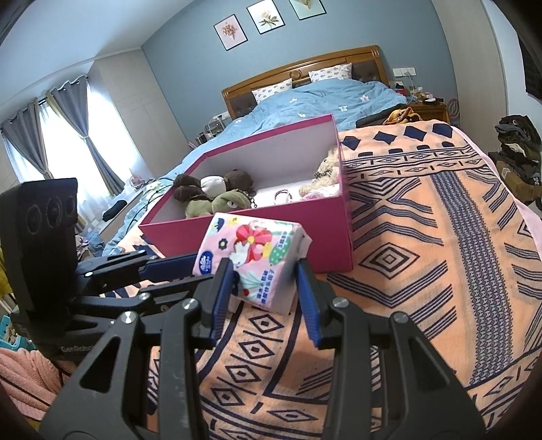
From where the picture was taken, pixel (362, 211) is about 27cm away.
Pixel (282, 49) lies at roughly 163cm from the camera.
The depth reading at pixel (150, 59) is 205cm.
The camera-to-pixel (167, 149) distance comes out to 250cm.
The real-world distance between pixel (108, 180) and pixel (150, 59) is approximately 181cm.
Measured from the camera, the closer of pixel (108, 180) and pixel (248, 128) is pixel (248, 128).
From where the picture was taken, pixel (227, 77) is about 202cm away.
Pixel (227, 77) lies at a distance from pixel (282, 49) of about 73cm.
